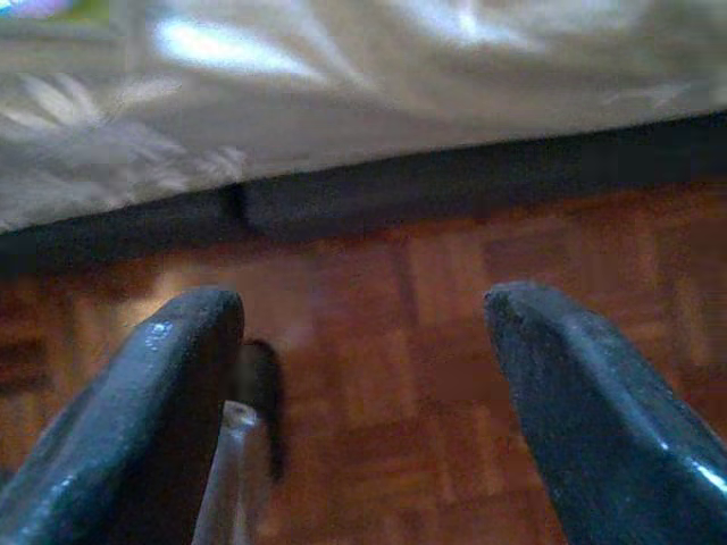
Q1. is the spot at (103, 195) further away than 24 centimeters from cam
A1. Yes

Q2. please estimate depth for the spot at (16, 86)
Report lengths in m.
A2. Approximately 0.256 meters

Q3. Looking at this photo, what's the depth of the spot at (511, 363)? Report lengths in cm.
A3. Approximately 9.1 centimeters

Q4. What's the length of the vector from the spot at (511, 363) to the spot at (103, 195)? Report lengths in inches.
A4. Approximately 15.3 inches

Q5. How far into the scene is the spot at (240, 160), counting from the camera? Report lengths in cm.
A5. Approximately 35.7 centimeters

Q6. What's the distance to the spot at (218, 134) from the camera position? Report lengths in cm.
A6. Approximately 31.8 centimeters

